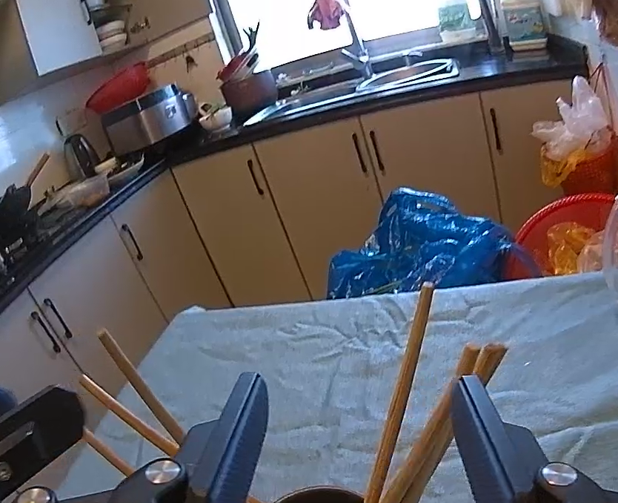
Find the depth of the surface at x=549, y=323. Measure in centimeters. I'd say 40.5 cm.
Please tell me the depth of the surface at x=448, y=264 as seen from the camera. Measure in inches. About 26.0 in.
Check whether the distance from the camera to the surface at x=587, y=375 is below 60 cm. yes
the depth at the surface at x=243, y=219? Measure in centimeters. Roughly 163.7 cm.
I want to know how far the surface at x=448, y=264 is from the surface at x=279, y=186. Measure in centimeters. roughly 94.8 cm
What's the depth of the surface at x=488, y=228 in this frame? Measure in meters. I'd say 0.716 m.
